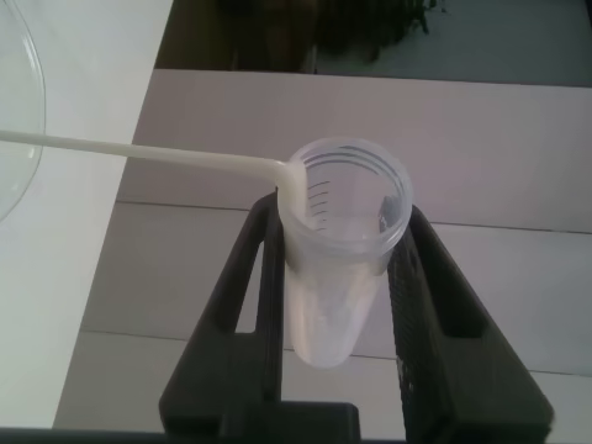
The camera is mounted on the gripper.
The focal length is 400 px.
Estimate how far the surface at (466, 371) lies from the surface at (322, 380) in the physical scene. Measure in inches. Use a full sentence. The 3D distance between the surface at (322, 380) and the surface at (466, 371) comes to 38.6 inches.
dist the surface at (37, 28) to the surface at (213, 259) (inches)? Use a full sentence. The 3D distance between the surface at (37, 28) and the surface at (213, 259) comes to 36.8 inches.
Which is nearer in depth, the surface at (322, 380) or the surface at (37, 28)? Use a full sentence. Looking at the surface at (322, 380) and the surface at (37, 28), what sits nearer the lens is the surface at (37, 28).
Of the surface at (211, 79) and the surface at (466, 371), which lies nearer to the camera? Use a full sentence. In the comparison between the surface at (211, 79) and the surface at (466, 371), the closer to the camera is the surface at (466, 371).
